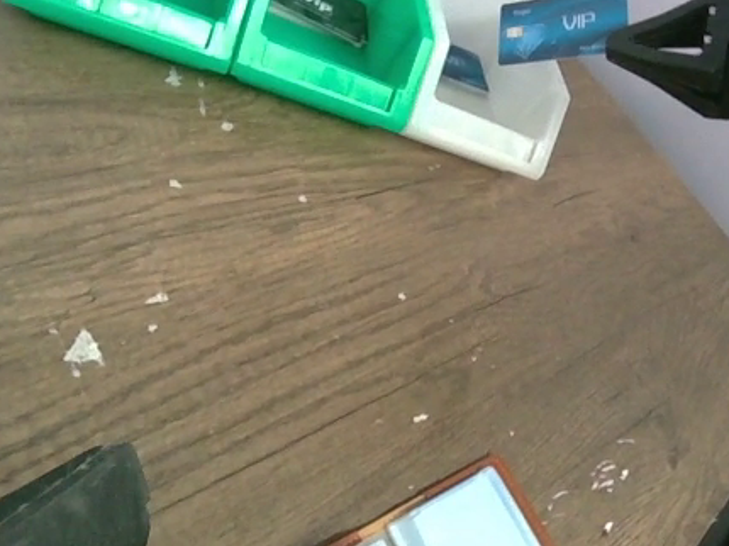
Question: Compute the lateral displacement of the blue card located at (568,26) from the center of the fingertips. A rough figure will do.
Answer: 78 millimetres to the right.

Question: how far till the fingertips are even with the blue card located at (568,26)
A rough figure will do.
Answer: 388 millimetres forward.

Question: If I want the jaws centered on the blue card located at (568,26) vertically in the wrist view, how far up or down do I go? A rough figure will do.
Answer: Around 15 millimetres up, I think.

